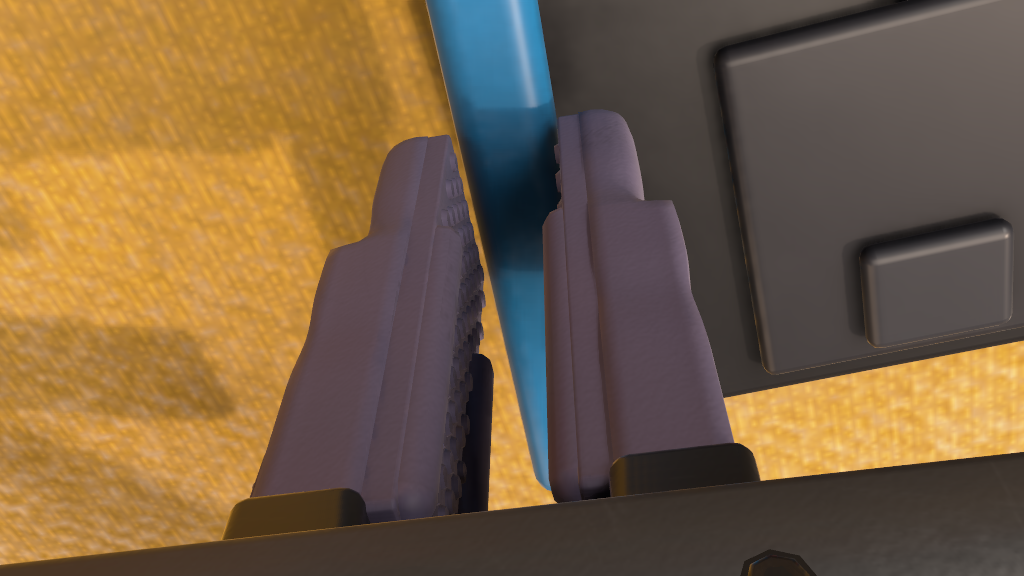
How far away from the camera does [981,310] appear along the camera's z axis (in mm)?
197

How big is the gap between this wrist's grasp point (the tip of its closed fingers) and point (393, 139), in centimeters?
5.6

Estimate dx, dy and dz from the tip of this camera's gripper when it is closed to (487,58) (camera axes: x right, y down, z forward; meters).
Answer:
(-0.005, -0.019, -0.016)

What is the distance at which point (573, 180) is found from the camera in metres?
0.127

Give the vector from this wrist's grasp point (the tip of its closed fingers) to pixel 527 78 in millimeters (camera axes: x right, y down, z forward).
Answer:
(1, -17, -13)

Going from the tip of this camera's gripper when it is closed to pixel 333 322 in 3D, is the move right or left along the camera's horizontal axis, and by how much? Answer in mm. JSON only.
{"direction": "left", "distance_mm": 22}

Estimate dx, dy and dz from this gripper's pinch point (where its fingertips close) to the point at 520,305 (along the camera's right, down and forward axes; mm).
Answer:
(0, 17, 9)

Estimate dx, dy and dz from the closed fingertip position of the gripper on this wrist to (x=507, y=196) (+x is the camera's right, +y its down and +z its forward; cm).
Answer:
(-0.2, 0.0, -0.3)

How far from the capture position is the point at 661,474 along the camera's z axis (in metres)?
0.080

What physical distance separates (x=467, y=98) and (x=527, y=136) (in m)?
0.011

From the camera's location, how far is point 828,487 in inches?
2.56

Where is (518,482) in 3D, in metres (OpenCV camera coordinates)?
(0.002, 0.053, 0.256)

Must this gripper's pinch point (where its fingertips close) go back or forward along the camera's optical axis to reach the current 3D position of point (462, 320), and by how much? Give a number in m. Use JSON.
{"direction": "back", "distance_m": 0.023}

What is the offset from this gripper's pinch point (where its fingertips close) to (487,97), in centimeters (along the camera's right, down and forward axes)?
(-0.5, -1.4, -1.2)

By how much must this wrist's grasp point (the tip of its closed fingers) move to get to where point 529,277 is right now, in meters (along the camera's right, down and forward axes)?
(0.002, 0.012, 0.006)

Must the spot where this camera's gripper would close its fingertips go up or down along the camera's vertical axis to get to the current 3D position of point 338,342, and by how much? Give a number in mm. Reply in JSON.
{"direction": "down", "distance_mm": 20}

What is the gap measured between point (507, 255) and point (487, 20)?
40 mm

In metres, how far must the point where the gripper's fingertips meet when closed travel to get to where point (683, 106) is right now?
0.051

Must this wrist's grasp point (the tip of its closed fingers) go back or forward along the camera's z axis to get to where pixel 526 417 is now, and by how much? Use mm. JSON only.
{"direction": "forward", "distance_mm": 26}
